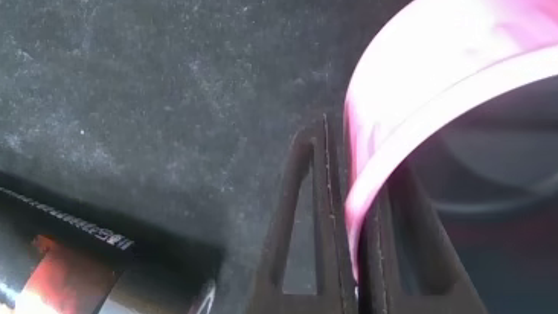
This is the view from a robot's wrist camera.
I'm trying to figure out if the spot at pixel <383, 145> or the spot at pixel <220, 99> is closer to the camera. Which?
the spot at pixel <383, 145>

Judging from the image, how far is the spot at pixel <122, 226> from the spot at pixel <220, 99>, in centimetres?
6.5 cm

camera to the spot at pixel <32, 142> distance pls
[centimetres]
15.4 cm

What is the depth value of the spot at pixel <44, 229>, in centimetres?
15.6 cm

